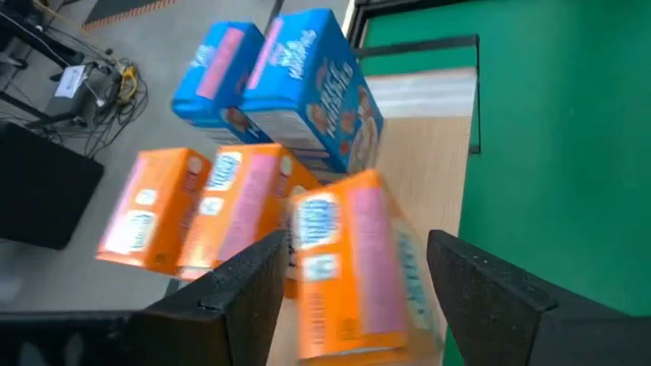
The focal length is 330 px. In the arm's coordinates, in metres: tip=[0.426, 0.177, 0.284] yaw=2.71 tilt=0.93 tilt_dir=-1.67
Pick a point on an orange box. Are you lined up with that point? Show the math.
Orange box: pixel (143, 238)
Going straight down, the gripper lands at: (452, 330)
Offset right in the image ~ -0.126 m
Offset up in the image ~ 0.025 m
Image right, in the arm's axes = (cos(yaw), sin(yaw)) = (cos(2.71), sin(2.71)) = (-0.908, 0.418)
Image up, in the arm's axes = (-sin(yaw), cos(yaw)) = (-0.418, -0.908)
Move = offset right * image right + offset up * image up = -0.126 * (-0.908, 0.418) + 0.025 * (-0.418, -0.908) = (0.104, -0.075) m
New position = tip + move = (0.426, 0.177) + (0.104, -0.075) = (0.530, 0.102) m
Length of the move = sqrt(0.104**2 + (-0.075)**2) = 0.128 m
Lined up (within 0.02 m)? 0.128 >= 0.02, so no
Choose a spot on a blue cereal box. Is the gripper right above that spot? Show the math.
Blue cereal box: pixel (308, 103)
Going straight down, the gripper lands at: (452, 330)
Offset right in the image ~ -0.033 m
Offset up in the image ~ 0.093 m
Image right, in the arm's axes = (cos(yaw), sin(yaw)) = (cos(2.71), sin(2.71)) = (-0.908, 0.418)
Image up, in the arm's axes = (-sin(yaw), cos(yaw)) = (-0.418, -0.908)
Move = offset right * image right + offset up * image up = -0.033 * (-0.908, 0.418) + 0.093 * (-0.418, -0.908) = (-0.009, -0.098) m
New position = tip + move = (0.426, 0.177) + (-0.009, -0.098) = (0.417, 0.079) m
Length of the move = sqrt((-0.009)**2 + (-0.098)**2) = 0.098 m
Lined up (within 0.02 m)? 0.098 >= 0.02, so no
